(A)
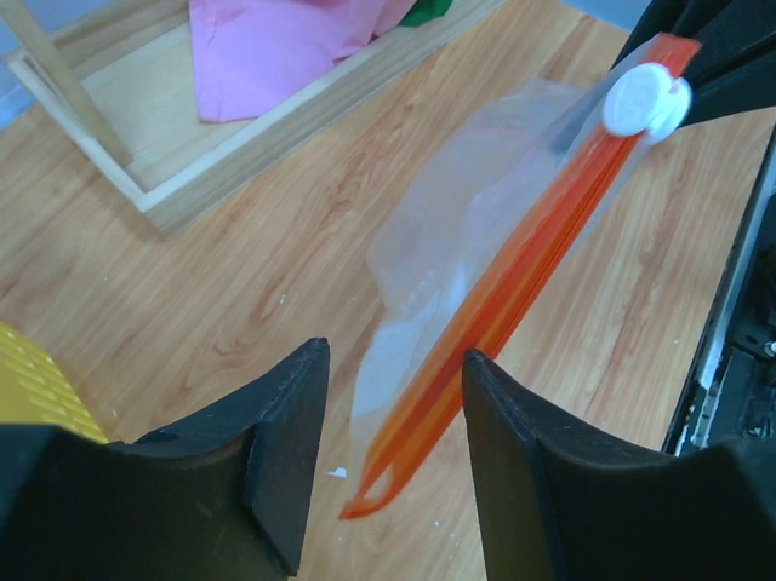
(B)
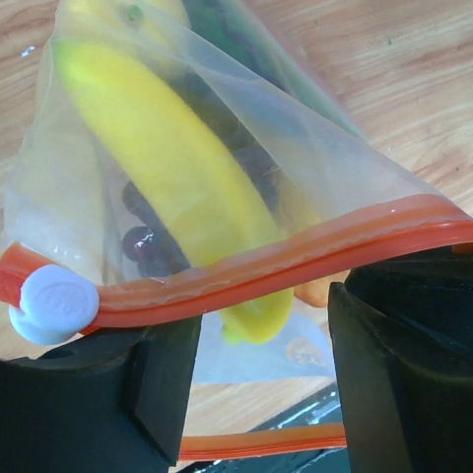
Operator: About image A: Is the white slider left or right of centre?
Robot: right
